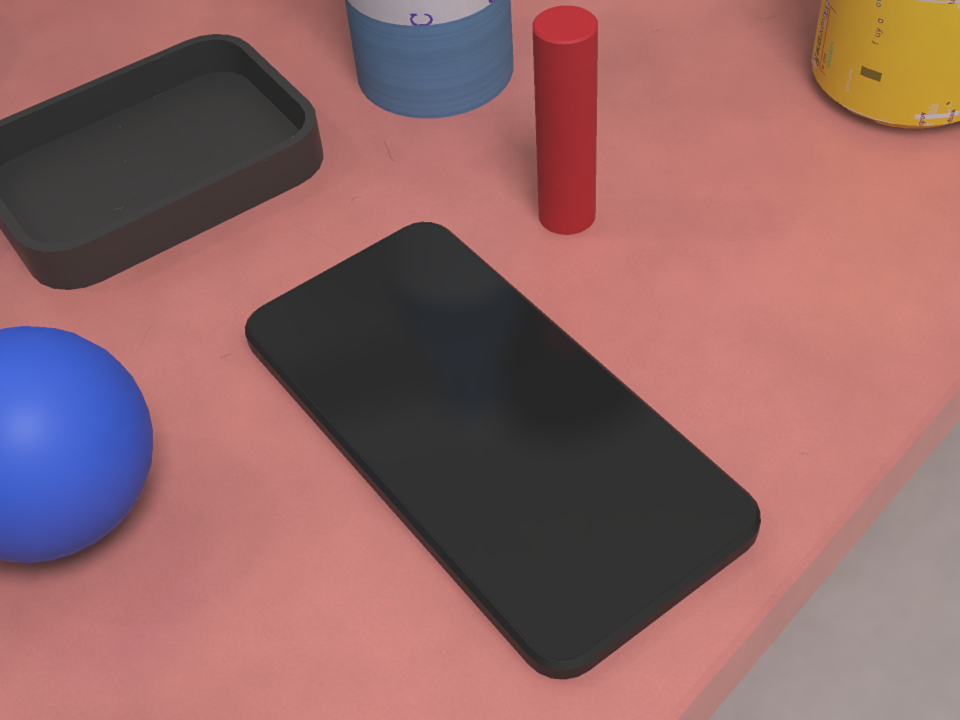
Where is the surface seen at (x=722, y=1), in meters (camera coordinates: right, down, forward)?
(0.096, -0.142, 0.500)

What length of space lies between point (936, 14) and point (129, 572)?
299mm

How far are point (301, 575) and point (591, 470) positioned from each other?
0.083m

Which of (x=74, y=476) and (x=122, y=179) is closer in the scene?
(x=74, y=476)

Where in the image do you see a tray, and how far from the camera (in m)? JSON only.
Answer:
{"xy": [150, 157], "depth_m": 0.452}

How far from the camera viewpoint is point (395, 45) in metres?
0.440

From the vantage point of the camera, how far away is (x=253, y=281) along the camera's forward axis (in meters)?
0.412

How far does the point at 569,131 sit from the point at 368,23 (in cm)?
9.9

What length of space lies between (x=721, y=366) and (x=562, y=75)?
0.098 m

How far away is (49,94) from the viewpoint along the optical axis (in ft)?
1.594

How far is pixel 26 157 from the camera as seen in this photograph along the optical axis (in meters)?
0.456

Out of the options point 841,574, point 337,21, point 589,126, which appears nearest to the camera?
point 589,126

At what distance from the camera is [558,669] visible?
1.010 feet

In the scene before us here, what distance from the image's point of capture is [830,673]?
1101mm

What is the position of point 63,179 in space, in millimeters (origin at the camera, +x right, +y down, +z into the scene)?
(-148, -64, 447)

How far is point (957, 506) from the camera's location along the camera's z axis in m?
1.206

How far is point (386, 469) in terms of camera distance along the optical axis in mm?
348

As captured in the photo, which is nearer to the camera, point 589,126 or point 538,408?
point 538,408
